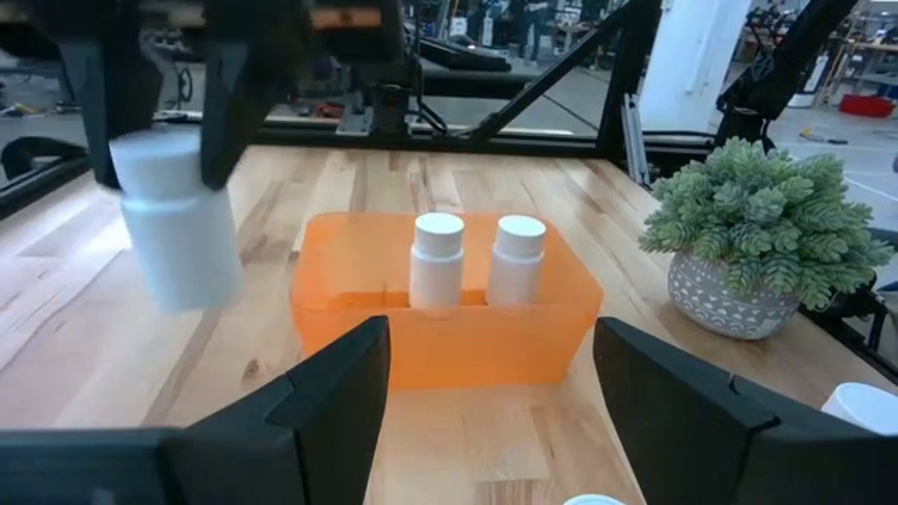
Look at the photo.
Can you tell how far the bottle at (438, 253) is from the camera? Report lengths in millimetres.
~311 millimetres
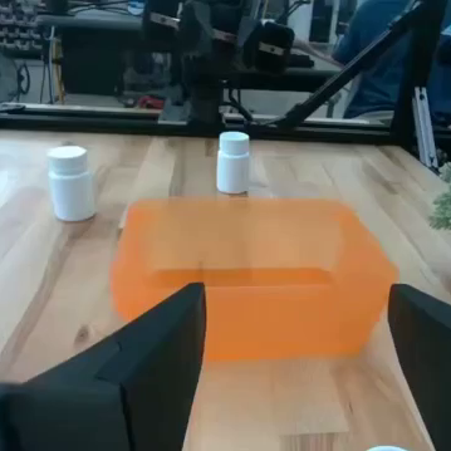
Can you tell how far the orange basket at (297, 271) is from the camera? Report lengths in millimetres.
~376 millimetres
